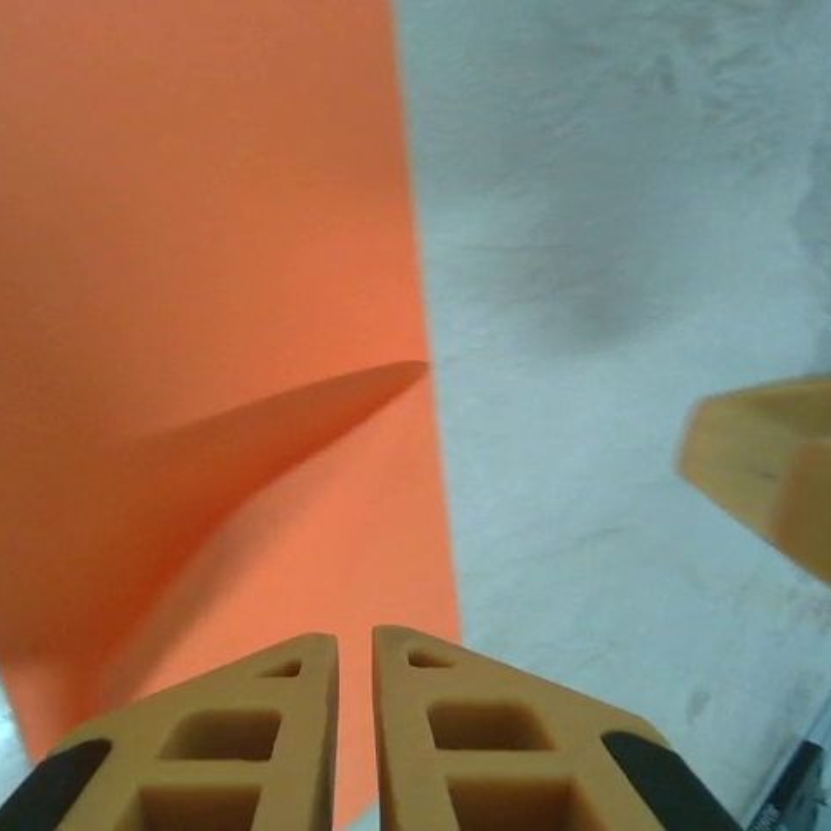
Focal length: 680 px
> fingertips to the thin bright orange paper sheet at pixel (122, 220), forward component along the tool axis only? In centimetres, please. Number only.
3
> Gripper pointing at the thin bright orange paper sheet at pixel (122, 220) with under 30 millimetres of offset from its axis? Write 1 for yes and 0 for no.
0
